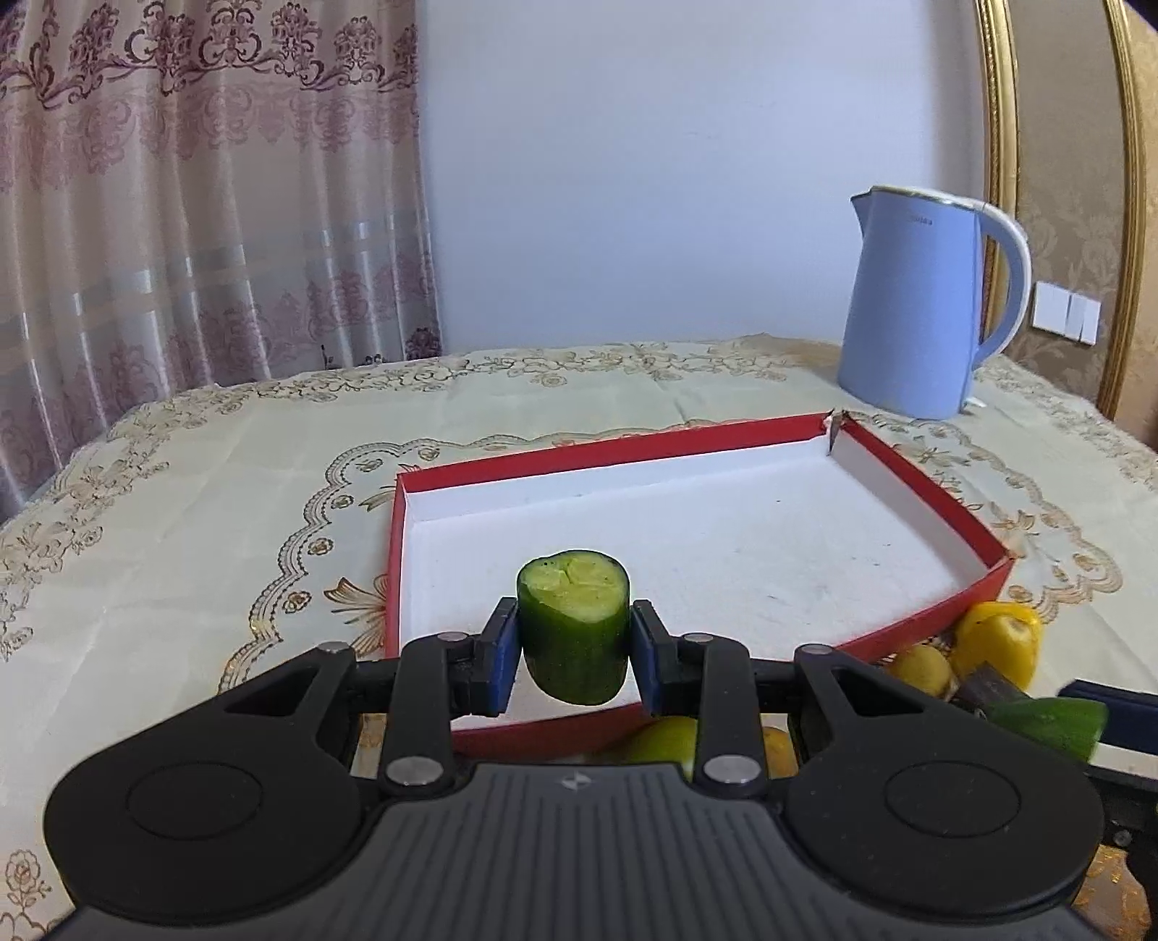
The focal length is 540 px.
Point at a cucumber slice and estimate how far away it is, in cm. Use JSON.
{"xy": [572, 596], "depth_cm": 13.7}
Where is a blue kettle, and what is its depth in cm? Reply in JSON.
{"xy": [914, 347], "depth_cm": 44.7}
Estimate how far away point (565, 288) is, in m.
1.22
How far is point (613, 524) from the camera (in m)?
0.32
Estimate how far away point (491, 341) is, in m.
1.32
